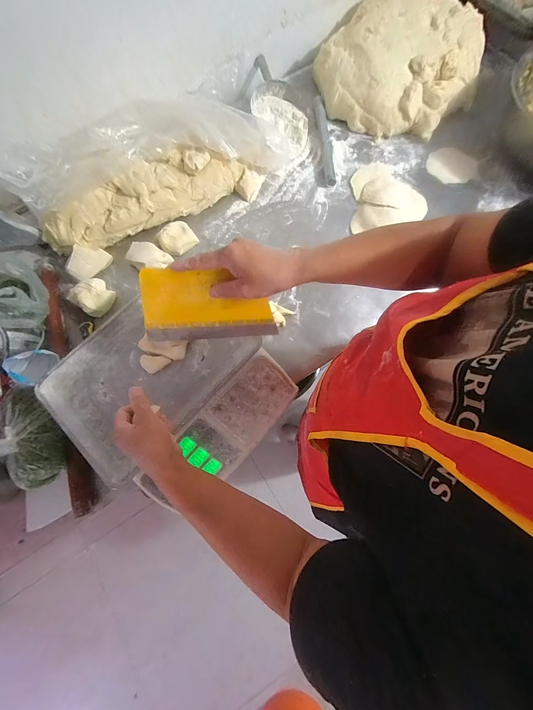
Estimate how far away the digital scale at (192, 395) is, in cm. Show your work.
Endpoints: (99, 477), (262, 337)
Real size ≈ 39.5 cm
Size in the image = √((262 - 99)² + (477 - 337)²) = 215 px
Focal length ≈ 270 px
Distance = focal length × real size / size in the image = 270 × 39.5 / 215 = 49.6 cm
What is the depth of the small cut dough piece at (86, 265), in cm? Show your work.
Endpoints: (66, 262), (111, 262)
Real size ≈ 10.3 cm
Size in the image = 111 - 66 = 45 px
Distance = focal length × real size / size in the image = 270 × 10.3 / 45 = 61.8 cm
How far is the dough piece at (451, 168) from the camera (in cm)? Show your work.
Endpoints: (425, 165), (478, 165)
Real size ≈ 13.6 cm
Size in the image = 478 - 425 = 53 px
Distance = focal length × real size / size in the image = 270 × 13.6 / 53 = 69.3 cm
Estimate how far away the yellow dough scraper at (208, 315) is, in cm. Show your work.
Endpoints: (141, 304), (270, 305)
Real size ≈ 18.3 cm
Size in the image = √((270 - 141)² + (305 - 304)²) = 129 px
Distance = focal length × real size / size in the image = 270 × 18.3 / 129 = 38.3 cm
